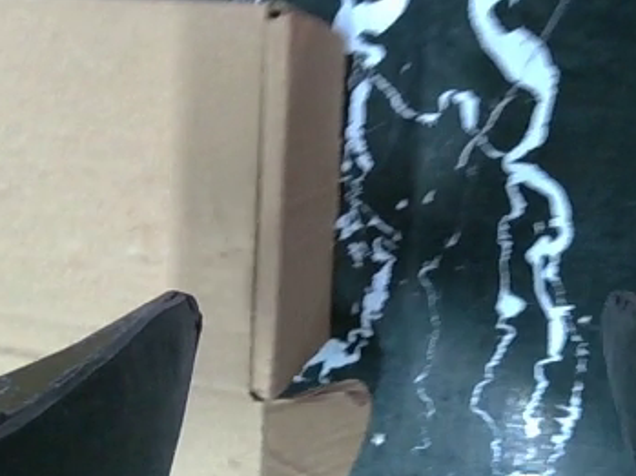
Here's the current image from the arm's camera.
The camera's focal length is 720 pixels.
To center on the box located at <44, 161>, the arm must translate left.
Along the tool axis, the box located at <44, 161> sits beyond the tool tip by 4.2 cm.
